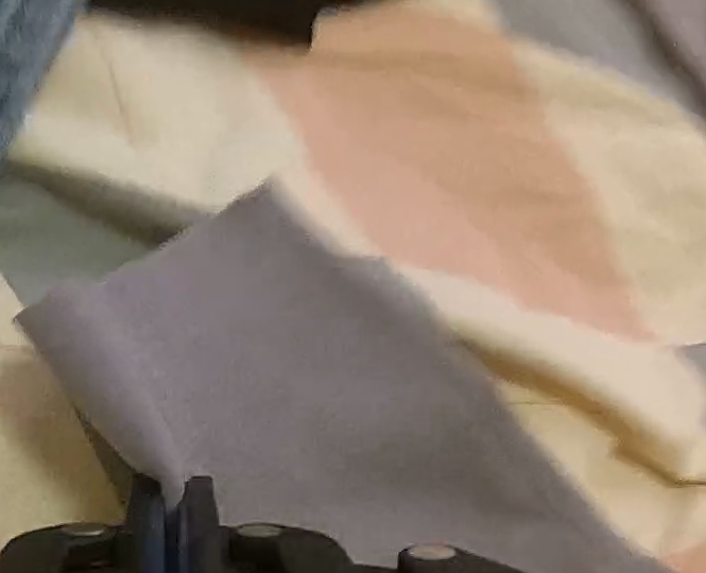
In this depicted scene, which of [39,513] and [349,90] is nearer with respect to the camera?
[39,513]

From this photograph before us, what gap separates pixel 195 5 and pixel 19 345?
0.14 m

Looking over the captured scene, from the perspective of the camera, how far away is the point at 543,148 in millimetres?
317

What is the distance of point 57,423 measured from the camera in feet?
0.63

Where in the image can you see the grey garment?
(279, 345)

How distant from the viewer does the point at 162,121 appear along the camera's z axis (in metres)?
0.24

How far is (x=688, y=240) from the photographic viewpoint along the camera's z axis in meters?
0.33

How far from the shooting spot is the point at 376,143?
0.28 metres

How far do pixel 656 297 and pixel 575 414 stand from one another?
0.243 feet

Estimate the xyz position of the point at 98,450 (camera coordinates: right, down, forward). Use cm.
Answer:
(-6.3, 4.1, 18.9)

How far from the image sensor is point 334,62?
0.964ft

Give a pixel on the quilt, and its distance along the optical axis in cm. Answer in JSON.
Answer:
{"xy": [406, 100], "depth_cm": 29.9}

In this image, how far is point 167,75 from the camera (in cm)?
24.8

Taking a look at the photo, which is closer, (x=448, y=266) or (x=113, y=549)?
(x=113, y=549)

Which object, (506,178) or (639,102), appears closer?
(506,178)

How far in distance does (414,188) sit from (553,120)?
0.287ft

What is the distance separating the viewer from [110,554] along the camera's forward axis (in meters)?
0.10

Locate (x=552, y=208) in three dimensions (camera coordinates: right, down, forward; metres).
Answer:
(0.080, -0.030, 0.307)

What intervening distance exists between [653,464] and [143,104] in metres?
0.22
